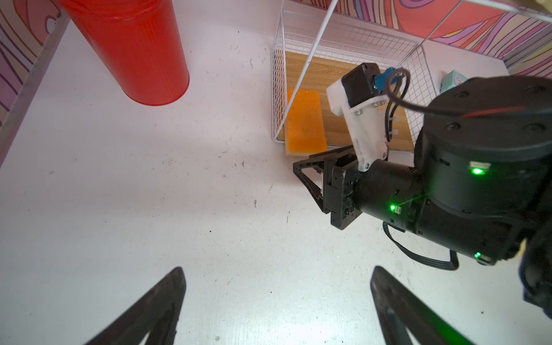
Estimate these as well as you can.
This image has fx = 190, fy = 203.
With respect to the red cup, the orange sponge is positioned to the right in the frame.
Pushing the orange sponge to the red cup moves it, in depth from the camera, closer
the on-screen vertical direction for getting the red cup to the orange sponge is down
